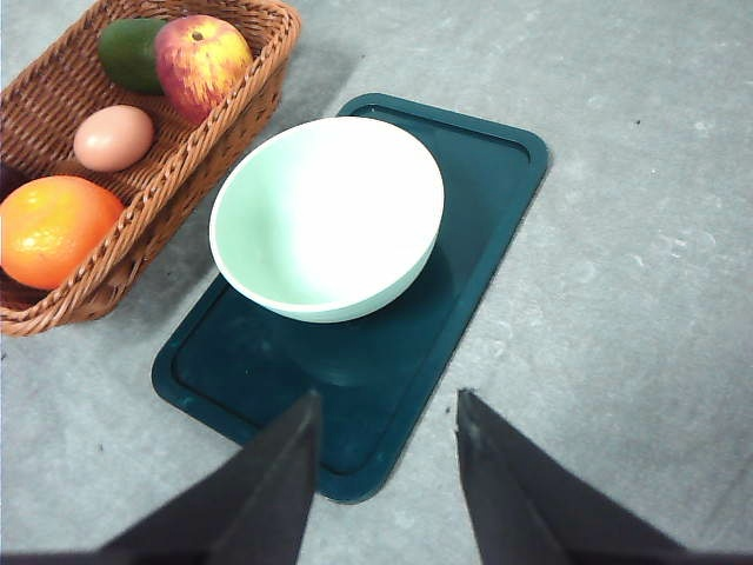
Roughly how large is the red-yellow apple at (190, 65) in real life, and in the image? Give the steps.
Physical span ≈ 6.6 cm
Edges: (165, 92), (229, 24)
Apparent span = √((229 - 165)² + (92 - 24)²) = 93 px
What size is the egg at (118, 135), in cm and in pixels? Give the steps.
Physical span ≈ 5.9 cm
Edges: (76, 157), (150, 120)
Apparent span = √((150 - 76)² + (157 - 120)²) = 83 px
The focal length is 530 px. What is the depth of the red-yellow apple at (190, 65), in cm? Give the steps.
Depth = focal length · physical span / apparent span = 530 · 6.6 / 93 = 37.6 cm
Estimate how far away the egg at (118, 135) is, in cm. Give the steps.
Depth = focal length · physical span / apparent span = 530 · 5.9 / 83 = 37.7 cm
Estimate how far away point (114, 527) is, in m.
0.29
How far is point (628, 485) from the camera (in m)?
0.26
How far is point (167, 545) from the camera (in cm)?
6.8
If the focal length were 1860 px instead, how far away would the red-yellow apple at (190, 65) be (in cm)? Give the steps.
Depth = focal length · physical span / apparent span = 1860 · 6.6 / 93 = 132.0 cm
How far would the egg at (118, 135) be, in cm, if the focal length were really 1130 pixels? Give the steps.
Depth = focal length · physical span / apparent span = 1130 · 5.9 / 83 = 80.3 cm
